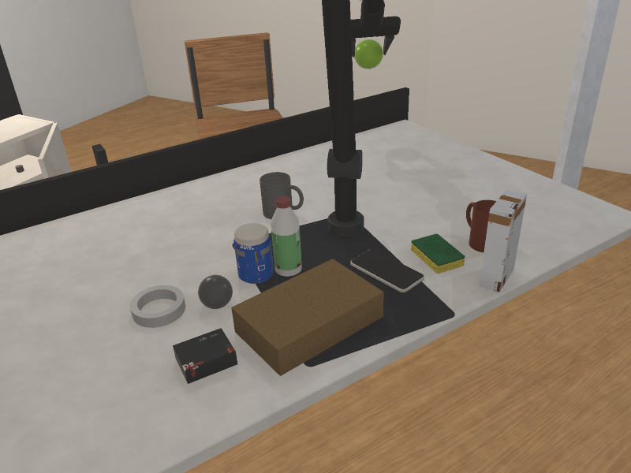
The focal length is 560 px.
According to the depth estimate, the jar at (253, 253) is 44.4 in from the camera.
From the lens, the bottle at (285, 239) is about 45.1 in away.
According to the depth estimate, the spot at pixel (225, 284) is 42.7 in from the camera.
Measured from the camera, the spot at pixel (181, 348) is 38.2 in away.
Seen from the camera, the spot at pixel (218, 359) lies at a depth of 37.4 in.
